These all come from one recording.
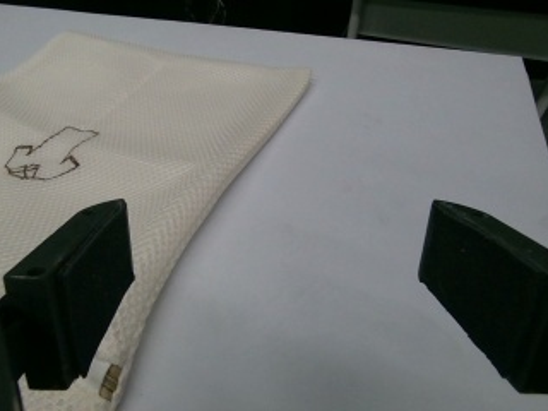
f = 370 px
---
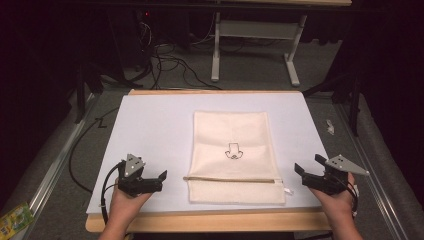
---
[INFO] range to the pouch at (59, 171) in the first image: 9.7 inches
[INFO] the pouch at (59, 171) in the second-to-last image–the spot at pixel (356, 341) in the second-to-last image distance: 8.6 inches
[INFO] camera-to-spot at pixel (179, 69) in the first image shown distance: 13.8 inches
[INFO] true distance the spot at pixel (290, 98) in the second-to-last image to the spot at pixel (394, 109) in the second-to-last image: 3.4 inches
